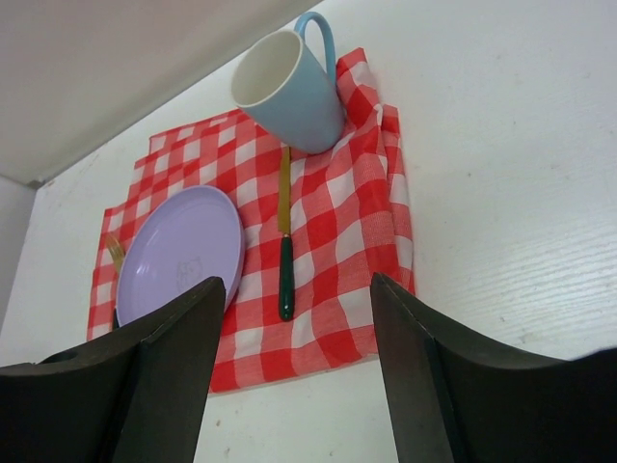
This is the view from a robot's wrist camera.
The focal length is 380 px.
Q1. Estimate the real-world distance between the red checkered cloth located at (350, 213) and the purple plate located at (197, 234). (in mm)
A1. Around 217 millimeters.

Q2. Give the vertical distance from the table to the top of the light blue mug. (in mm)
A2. It reaches 109 millimeters.

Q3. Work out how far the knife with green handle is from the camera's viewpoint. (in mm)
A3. Approximately 349 millimeters.

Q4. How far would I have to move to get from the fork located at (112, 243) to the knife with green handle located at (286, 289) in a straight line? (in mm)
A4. I'd say 332 millimeters.

